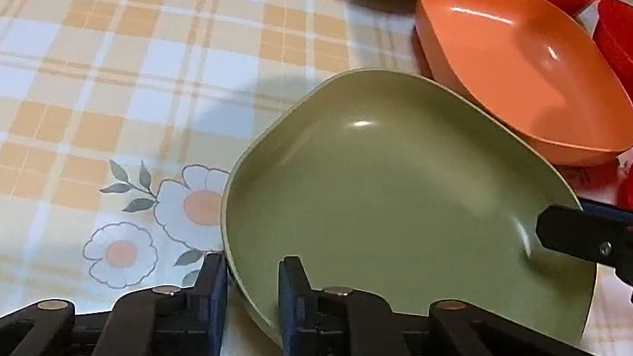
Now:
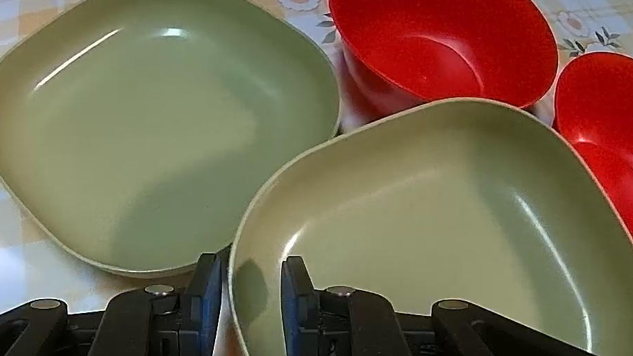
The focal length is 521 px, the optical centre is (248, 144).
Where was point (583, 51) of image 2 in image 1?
hidden
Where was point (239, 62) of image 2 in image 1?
out of view
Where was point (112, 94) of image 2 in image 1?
out of view
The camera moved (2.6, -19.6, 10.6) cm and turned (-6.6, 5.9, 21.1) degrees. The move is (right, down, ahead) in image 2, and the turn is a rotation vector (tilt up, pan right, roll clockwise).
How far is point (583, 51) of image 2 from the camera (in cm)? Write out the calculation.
In image 1: hidden, so can't triangulate
Estimated depth ~ 29.5 cm
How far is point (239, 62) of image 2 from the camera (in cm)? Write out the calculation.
In image 1: out of view, so can't triangulate
Estimated depth ~ 26.2 cm
